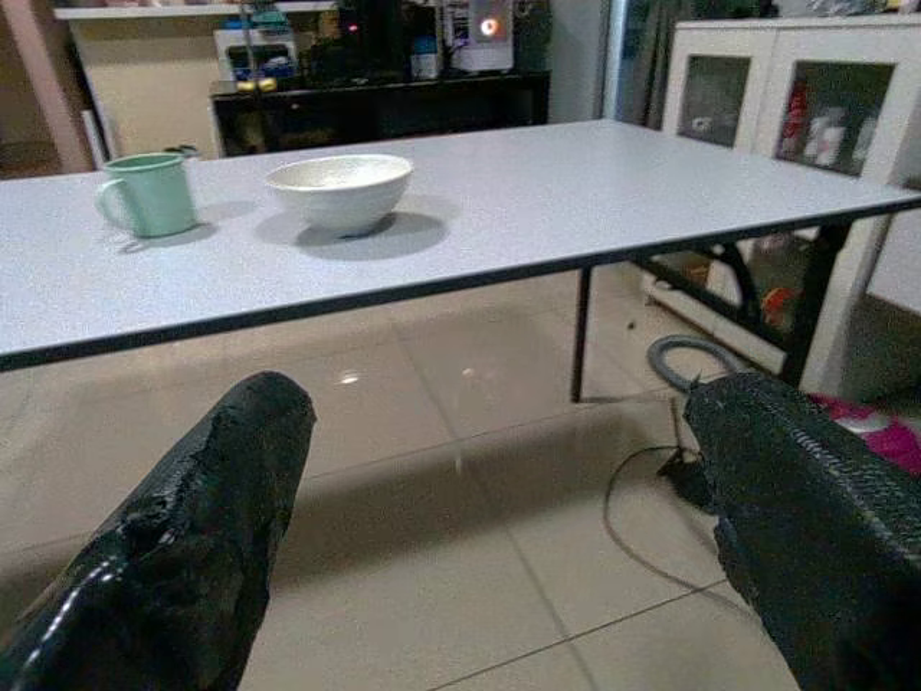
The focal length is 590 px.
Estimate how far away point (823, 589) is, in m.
0.067
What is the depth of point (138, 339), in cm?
43.6
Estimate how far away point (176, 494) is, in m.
0.064
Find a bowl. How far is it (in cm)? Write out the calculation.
Pixel: (369, 195)
Opposite edges: (279, 197), (404, 190)
Apparent size = √((404 - 279)² + (197 - 190)²) = 125 px
Actual size ≈ 12.1 cm
Depth = focal length · actual size / apparent size = 590 · 12.1 / 125 = 57.1 cm
